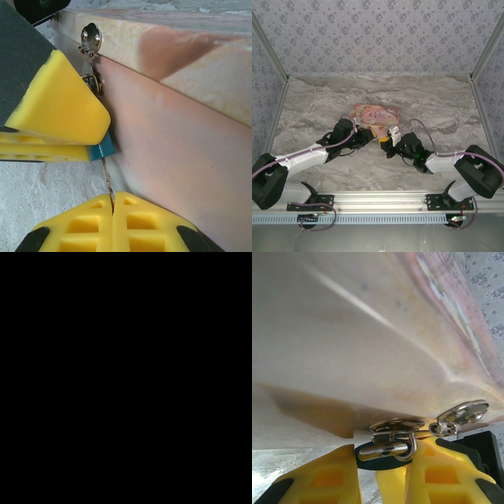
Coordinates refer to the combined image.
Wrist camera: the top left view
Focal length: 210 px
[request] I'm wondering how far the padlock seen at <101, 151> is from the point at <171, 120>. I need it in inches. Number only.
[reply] 1.7
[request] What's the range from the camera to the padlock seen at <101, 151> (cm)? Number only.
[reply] 9.9
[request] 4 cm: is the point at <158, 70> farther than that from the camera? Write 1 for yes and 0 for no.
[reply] 1
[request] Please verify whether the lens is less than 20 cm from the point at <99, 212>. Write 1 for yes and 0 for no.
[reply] 1
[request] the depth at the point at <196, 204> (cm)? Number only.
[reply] 6.7
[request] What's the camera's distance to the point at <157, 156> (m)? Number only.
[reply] 0.078
